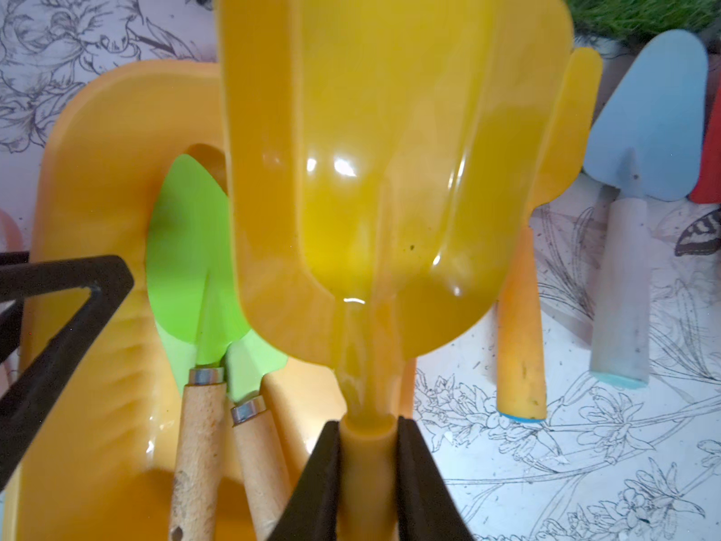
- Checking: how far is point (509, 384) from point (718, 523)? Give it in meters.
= 0.176
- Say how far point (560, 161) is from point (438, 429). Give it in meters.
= 0.173
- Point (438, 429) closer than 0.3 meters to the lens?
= yes
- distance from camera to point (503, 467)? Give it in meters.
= 0.193
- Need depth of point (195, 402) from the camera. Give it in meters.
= 0.165
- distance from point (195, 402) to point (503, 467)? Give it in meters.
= 0.188
